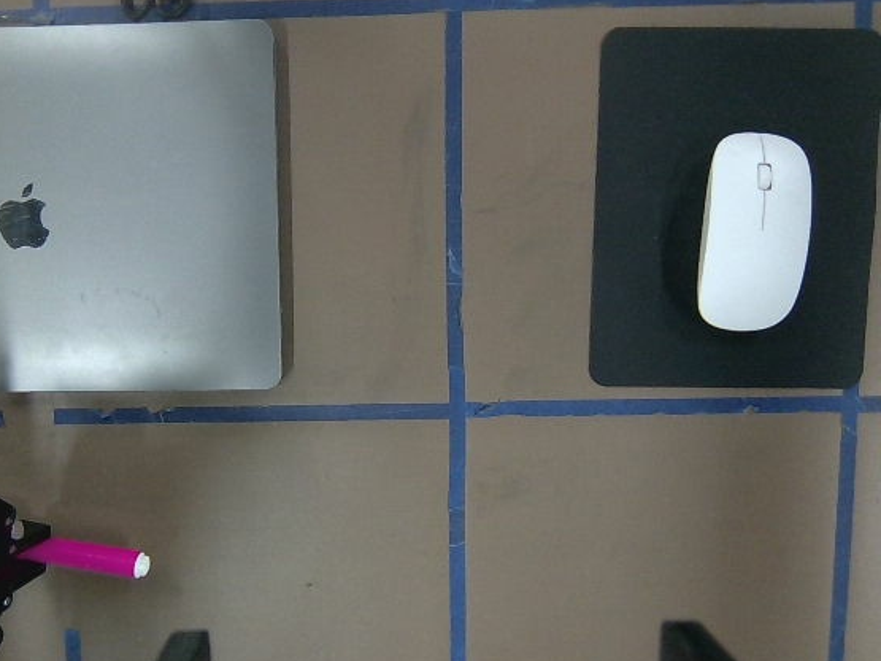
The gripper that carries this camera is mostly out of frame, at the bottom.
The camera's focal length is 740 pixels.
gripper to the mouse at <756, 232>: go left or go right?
right

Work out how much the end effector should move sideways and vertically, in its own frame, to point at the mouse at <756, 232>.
right by 19.8 cm and up by 10.9 cm

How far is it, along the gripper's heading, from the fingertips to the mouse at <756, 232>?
26.3 cm

